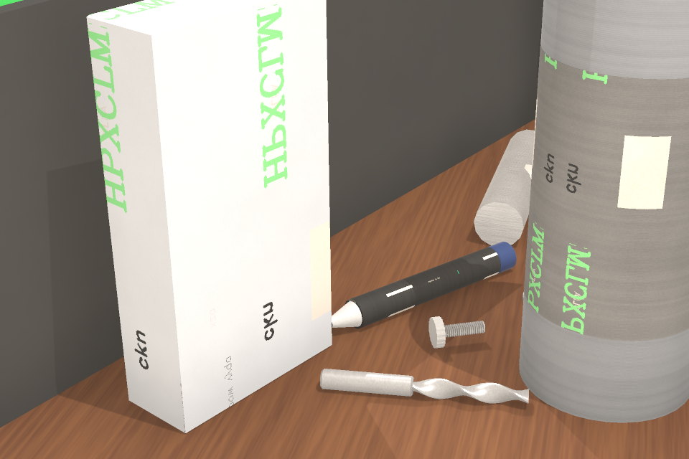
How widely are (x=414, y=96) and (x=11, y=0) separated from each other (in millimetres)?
237

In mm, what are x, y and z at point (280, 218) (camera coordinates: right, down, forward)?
(-27, -5, 483)

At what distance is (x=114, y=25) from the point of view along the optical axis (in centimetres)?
41.4

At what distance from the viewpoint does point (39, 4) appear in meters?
0.441

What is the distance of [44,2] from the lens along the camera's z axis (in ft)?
1.452

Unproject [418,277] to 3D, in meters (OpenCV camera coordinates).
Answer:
(0.036, 0.023, 0.566)

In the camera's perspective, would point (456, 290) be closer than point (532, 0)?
Yes

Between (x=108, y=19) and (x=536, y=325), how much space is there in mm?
215

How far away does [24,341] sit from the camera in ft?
1.577

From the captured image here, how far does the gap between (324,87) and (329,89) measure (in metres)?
0.123

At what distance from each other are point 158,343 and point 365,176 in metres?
0.217

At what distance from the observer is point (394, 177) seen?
0.676 metres

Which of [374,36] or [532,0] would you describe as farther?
[532,0]

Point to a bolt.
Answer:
(451, 330)

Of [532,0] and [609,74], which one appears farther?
[532,0]

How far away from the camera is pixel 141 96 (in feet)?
1.370

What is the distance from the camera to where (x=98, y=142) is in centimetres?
48.4

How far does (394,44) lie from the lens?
0.639m
